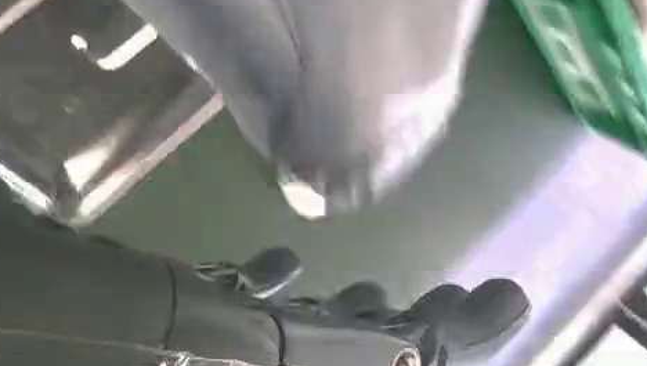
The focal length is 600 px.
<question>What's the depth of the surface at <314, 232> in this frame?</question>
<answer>0.504 m</answer>
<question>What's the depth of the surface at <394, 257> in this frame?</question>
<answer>0.576 m</answer>
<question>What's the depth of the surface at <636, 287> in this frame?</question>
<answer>2.440 m</answer>
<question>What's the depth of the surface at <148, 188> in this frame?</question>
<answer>0.399 m</answer>
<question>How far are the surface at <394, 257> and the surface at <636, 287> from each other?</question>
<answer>2.272 m</answer>
